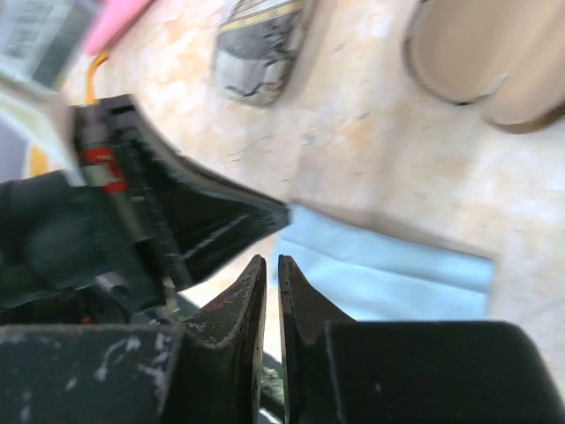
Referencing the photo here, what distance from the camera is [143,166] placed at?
0.152m

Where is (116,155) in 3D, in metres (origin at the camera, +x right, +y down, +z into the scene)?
(-0.066, -0.024, 0.138)

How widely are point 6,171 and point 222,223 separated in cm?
57.0

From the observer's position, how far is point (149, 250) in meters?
0.175

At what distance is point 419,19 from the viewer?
15.6 centimetres

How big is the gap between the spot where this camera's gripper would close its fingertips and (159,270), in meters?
0.071

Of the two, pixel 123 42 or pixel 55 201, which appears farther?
pixel 123 42

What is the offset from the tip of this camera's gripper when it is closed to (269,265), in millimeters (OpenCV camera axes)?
(-6, 19, 119)

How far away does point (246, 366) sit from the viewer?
0.073 metres

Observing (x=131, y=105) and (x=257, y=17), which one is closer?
(x=131, y=105)

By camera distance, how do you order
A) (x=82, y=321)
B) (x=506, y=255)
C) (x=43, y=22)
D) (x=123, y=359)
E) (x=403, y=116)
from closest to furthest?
(x=123, y=359)
(x=43, y=22)
(x=506, y=255)
(x=403, y=116)
(x=82, y=321)

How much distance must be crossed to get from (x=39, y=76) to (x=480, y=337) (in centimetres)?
14.6

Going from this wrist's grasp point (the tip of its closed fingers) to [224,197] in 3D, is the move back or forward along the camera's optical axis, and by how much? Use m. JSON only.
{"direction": "forward", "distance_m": 0.040}

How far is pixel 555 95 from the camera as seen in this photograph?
0.132m

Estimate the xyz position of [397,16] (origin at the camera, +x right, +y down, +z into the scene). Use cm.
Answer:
(7.3, -12.5, 21.6)

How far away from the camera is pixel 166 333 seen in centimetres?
3.4

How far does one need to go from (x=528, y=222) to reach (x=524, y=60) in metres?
0.084

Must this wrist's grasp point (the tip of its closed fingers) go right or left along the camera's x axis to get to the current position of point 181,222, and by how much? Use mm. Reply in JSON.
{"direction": "left", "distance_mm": 51}

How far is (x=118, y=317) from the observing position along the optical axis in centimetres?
36.7

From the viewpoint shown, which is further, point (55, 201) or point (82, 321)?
point (82, 321)

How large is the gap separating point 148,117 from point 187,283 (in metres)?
0.237

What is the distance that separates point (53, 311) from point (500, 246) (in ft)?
1.355

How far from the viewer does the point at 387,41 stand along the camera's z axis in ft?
0.720

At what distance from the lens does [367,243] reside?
0.729ft

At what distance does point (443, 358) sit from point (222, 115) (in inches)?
11.59

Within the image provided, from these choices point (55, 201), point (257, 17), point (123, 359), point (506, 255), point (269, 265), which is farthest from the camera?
point (269, 265)

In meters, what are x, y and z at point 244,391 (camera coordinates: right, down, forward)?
(-0.008, 0.037, 0.072)
